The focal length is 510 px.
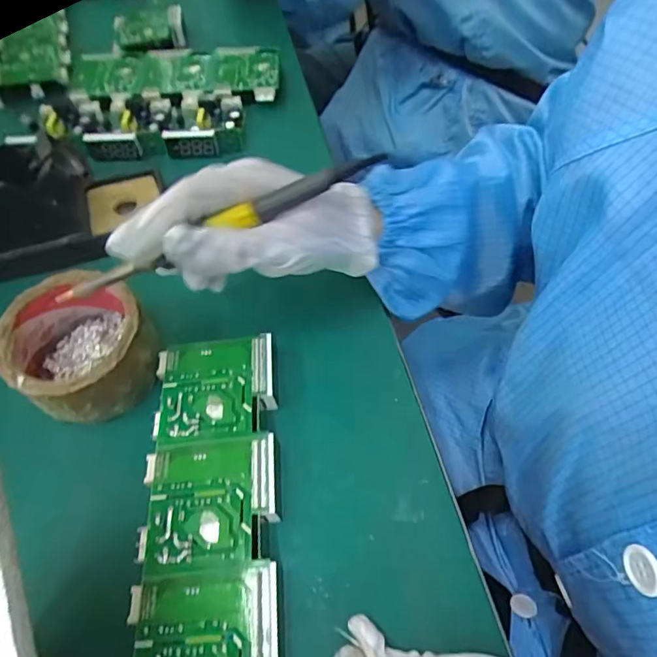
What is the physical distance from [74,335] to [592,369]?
31.4 centimetres

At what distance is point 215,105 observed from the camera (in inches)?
18.02

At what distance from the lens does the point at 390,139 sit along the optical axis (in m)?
0.689

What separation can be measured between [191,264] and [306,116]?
28.9 cm

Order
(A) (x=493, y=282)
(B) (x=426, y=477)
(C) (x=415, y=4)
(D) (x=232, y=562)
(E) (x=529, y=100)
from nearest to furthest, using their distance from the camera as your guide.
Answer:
(D) (x=232, y=562) → (B) (x=426, y=477) → (A) (x=493, y=282) → (C) (x=415, y=4) → (E) (x=529, y=100)

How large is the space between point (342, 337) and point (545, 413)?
14.0 centimetres

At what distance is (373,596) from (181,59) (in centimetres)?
47.0

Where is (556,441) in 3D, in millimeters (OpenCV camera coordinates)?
(122, 61, 273)

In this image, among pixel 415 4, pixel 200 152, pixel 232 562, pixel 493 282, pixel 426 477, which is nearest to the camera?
pixel 232 562

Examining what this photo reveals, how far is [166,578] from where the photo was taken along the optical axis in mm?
261

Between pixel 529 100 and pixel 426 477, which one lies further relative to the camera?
pixel 529 100

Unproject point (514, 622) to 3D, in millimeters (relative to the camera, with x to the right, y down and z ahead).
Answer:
(152, 239, 414)

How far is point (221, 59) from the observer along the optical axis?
0.465 metres

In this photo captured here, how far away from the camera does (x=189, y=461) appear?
0.960ft

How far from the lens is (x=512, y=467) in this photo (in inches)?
13.12

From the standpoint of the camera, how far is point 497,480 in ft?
1.385

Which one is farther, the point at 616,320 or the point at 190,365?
the point at 190,365

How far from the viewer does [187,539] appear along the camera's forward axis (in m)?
0.271

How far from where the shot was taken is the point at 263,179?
286mm

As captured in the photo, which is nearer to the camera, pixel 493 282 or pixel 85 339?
pixel 85 339

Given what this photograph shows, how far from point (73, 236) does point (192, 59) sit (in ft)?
0.716

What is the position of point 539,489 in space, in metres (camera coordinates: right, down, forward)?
(0.125, 0.095, 0.302)

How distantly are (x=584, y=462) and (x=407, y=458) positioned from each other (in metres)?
0.100
